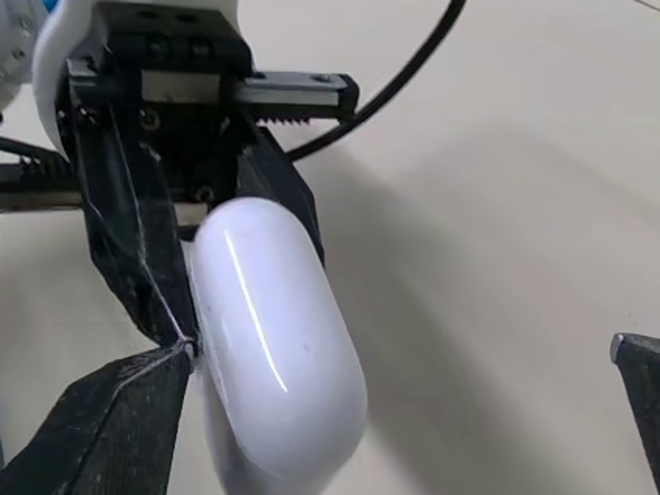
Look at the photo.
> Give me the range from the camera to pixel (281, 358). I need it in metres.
0.090 m
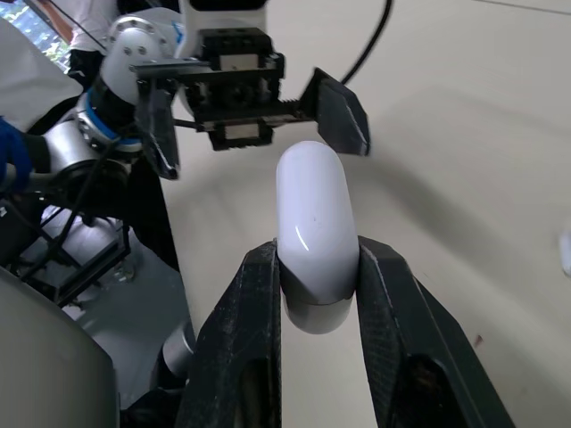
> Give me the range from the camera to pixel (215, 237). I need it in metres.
0.331 m
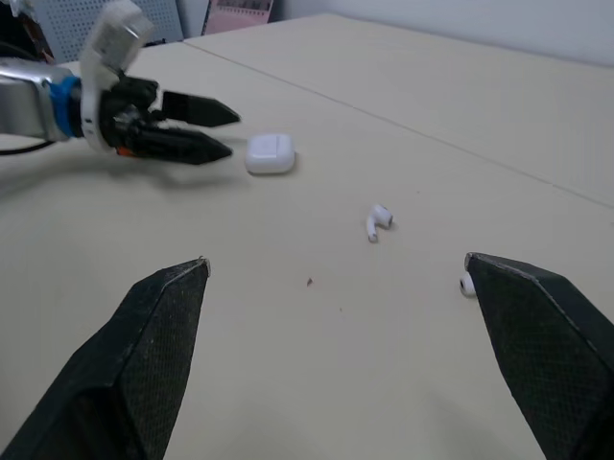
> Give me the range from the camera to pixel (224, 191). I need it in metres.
0.308 m
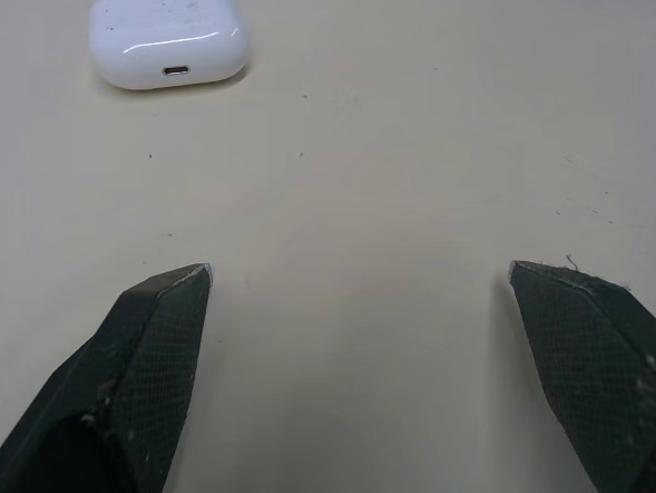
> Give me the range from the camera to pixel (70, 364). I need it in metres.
0.066 m
